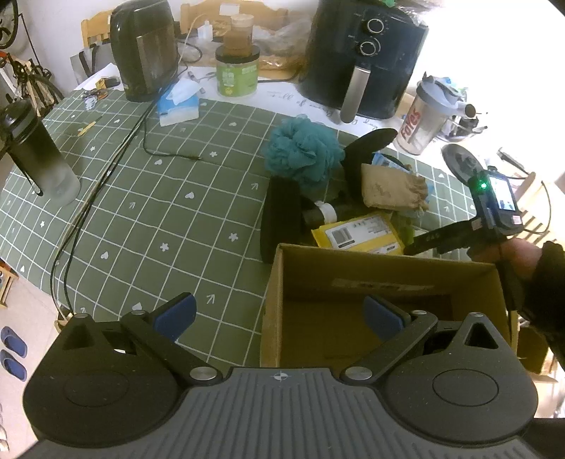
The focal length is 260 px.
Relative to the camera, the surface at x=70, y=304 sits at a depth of 30.8 centimeters.
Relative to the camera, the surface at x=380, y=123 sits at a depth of 56.7 centimeters.
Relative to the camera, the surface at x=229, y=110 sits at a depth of 52.5 centimeters.
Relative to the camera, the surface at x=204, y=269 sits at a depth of 36.3 centimeters.
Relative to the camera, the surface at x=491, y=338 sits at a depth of 6.4 centimeters.
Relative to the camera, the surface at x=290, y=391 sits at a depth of 5.5 centimeters.
